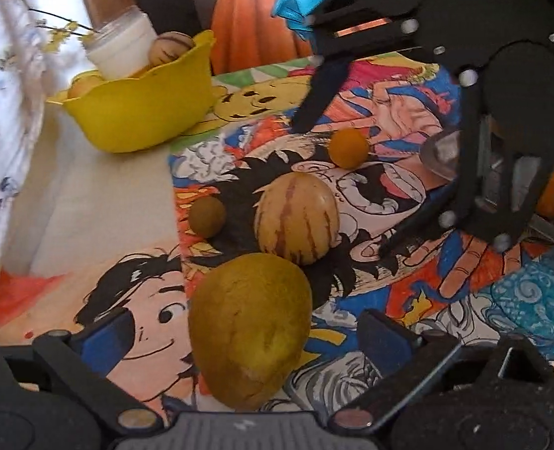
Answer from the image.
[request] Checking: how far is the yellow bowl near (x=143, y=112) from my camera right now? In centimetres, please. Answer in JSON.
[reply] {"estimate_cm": 35.4}
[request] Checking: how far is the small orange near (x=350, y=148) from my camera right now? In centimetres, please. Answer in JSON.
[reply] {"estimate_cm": 28.2}
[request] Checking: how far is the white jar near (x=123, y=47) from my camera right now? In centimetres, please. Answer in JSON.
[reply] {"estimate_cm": 33.1}
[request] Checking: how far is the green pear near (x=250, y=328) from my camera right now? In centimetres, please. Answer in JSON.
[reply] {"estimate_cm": 13.5}
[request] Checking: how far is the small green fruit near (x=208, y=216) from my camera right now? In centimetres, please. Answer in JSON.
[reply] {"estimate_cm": 24.9}
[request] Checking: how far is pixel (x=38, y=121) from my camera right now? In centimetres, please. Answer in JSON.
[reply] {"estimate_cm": 30.5}
